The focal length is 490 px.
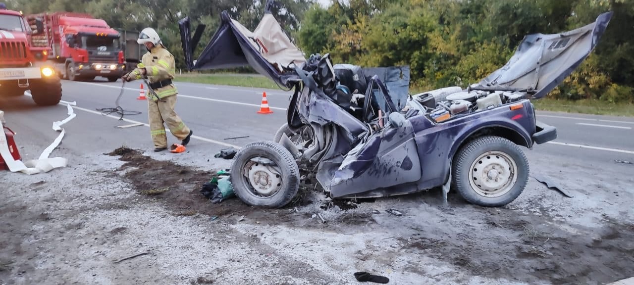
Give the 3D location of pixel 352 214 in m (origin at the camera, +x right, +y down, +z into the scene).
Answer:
(0.31, 0.64, 4.32)

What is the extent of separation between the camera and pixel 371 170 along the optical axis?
4258 millimetres

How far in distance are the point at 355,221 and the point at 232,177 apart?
1287mm

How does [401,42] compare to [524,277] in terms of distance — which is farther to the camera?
[401,42]

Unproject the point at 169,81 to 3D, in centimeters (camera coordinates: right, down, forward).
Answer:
(-220, -91, 727)

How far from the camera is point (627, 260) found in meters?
3.42

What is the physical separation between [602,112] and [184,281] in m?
12.8

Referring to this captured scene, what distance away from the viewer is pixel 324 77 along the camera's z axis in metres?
4.58

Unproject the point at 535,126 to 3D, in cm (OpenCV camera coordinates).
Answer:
(202, -15, 451)

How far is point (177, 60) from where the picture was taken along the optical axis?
36.7 m

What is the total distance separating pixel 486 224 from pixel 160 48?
207 inches

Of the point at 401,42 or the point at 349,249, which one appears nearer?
the point at 349,249

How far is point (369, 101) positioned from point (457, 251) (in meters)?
1.66

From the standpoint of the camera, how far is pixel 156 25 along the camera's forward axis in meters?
45.3

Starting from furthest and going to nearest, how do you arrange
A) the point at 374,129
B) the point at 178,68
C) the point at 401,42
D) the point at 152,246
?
the point at 178,68, the point at 401,42, the point at 374,129, the point at 152,246

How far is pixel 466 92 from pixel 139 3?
152 feet

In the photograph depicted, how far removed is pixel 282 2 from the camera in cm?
4141

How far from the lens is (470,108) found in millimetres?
4578

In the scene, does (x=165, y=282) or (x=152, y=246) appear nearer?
(x=165, y=282)

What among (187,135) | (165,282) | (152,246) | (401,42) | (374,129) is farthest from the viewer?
(401,42)

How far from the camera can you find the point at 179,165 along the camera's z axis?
641cm

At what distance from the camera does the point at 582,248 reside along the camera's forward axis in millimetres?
3609

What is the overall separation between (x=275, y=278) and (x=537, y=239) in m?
2.06
